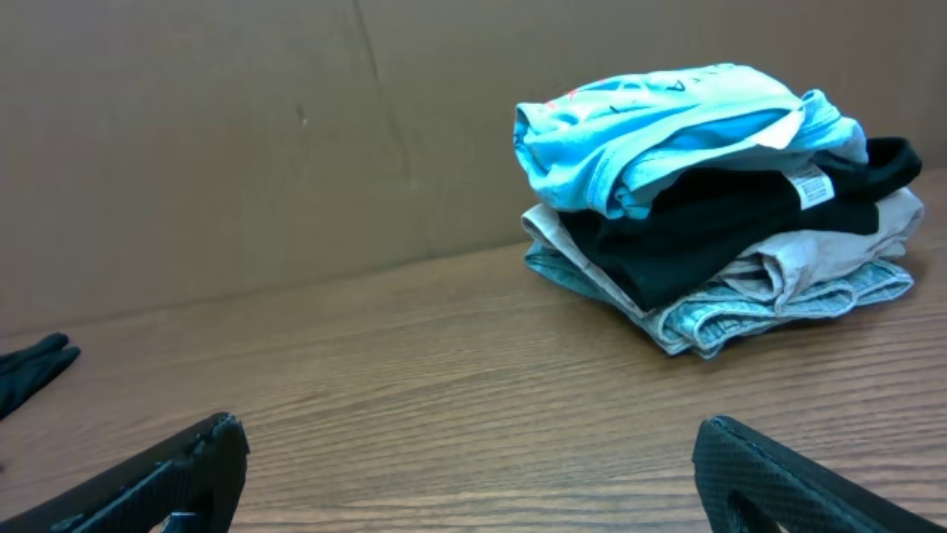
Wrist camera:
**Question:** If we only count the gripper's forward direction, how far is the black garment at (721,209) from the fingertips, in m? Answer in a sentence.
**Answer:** In the gripper's forward direction, the gap from the tips to the black garment at (721,209) measures 0.244m.

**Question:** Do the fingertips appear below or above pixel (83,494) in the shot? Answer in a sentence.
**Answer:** The fingertips appear above pixel (83,494) in the shot.

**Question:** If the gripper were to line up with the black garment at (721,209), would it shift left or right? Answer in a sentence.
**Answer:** Relative to my fingers, the black garment at (721,209) is on my right.

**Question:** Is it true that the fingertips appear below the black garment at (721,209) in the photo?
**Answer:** Yes.

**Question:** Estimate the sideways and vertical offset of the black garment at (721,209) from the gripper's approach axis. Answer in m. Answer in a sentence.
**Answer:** To line the gripper up with the black garment at (721,209) in its own frame, it should move 0.171m to the right and 0.031m down.

